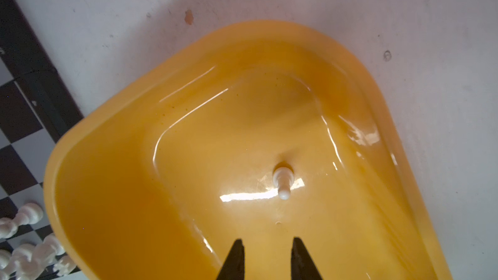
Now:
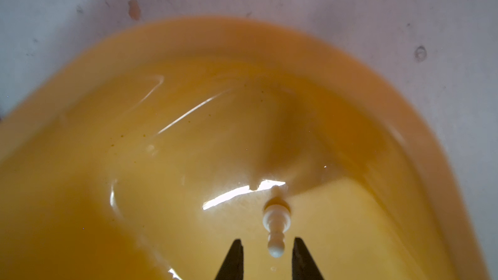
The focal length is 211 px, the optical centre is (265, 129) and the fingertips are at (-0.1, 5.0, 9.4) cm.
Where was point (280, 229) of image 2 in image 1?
[286, 184]
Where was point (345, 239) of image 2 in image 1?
[335, 195]
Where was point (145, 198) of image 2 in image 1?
[179, 162]
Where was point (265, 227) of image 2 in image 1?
[274, 183]
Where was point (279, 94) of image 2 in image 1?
[289, 80]
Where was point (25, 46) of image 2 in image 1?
[103, 40]
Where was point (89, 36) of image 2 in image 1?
[153, 34]
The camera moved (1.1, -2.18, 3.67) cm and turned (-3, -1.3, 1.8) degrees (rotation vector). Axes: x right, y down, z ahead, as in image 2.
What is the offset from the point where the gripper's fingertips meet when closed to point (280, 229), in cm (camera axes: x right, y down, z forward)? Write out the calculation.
Same point in image 1: (286, 184)
Lens distortion: small
Corrected for the turn = (286, 184) rotated by (3, 1.3, -1.8) degrees = (292, 172)
Disparity in y = 172 - 229 = -57 px
Pixels from centre = 172 - 129 = 43 px
Depth = (focal length · move down - pixels from centre · move ahead) / disparity = (211 · (-2.18) - 43 · 3.67) / (-57) = (-459.98 - 157.81) / (-57) = -617.79 / (-57) = 10.8 cm
Right of the camera ≈ 0.7 cm
Down from the camera ≈ 4.8 cm
From the fingertips = (right, down, depth) - fingertips = (0.7, 4.8, 10.8) - (-0.1, 5.0, 9.4) = (0.8, -0.2, 1.4) cm
Between the fingers? maybe
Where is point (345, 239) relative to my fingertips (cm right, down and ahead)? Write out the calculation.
Same point in image 1: (335, 195)
Lens distortion: small
Corrected for the turn = (335, 195) rotated by (3, 1.3, -1.8) degrees = (341, 181)
Disparity in y = 181 - 239 = -58 px
Pixels from centre = 181 - 129 = 52 px
Depth = (focal length · move down - pixels from centre · move ahead) / disparity = (211 · (-2.18) - 52 · 3.67) / (-58) = (-459.98 - 190.84) / (-58) = -650.82 / (-58) = 11.2 cm
Right of the camera ≈ 4.3 cm
Down from the camera ≈ 5.5 cm
From the fingertips = (right, down, depth) - fingertips = (4.3, 5.5, 11.2) - (-0.1, 5.0, 9.4) = (4.4, 0.5, 1.8) cm
Between the fingers? maybe
